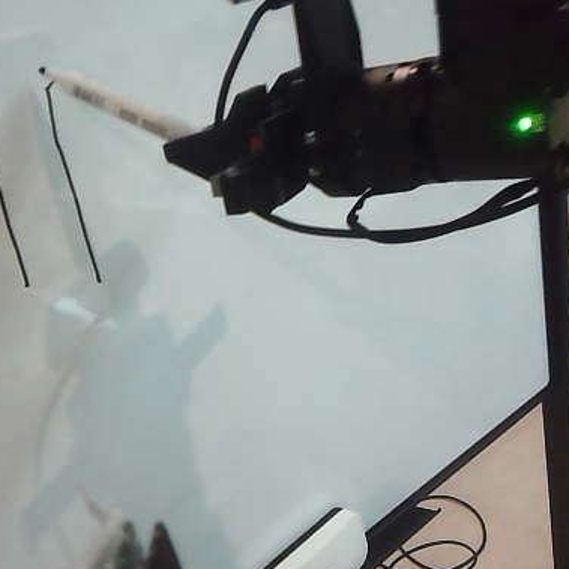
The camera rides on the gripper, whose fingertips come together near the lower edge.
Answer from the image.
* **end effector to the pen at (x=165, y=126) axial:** 33 centimetres.
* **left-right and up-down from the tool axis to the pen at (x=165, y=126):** 2 centimetres to the left / 4 centimetres down.
